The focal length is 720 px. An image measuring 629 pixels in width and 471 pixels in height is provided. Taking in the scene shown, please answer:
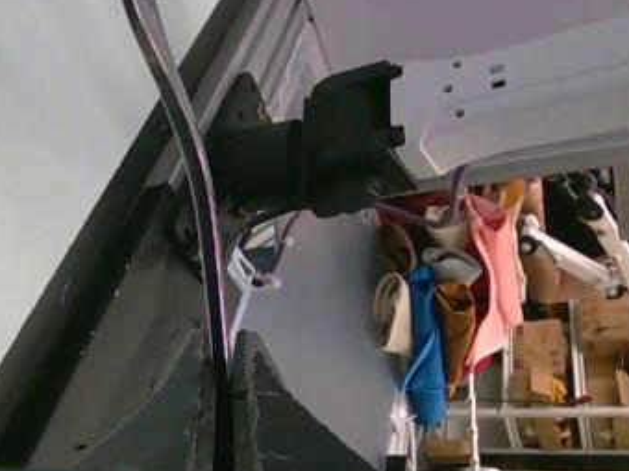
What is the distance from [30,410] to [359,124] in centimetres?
27.1

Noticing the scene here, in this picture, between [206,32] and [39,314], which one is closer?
[39,314]

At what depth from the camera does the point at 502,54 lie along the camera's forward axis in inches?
17.89

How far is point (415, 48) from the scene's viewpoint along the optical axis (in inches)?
31.67

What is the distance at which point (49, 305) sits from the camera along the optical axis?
360 mm

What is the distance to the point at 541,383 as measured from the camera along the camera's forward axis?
14.707ft

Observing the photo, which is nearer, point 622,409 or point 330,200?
point 330,200

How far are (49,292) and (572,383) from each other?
445.7cm

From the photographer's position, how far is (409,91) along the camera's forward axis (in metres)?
0.472

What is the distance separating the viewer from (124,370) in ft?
1.339

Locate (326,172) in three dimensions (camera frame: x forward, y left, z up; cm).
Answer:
(49.3, -0.7, 4.2)

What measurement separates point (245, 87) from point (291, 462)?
53.6cm

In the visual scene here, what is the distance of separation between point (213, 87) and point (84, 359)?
26.5 cm

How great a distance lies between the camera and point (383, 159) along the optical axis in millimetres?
473

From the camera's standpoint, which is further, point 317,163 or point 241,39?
point 241,39

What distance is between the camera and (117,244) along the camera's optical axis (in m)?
0.427

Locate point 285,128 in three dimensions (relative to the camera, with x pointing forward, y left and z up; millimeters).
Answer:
(517, 21, 76)

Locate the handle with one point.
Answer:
(163, 71)
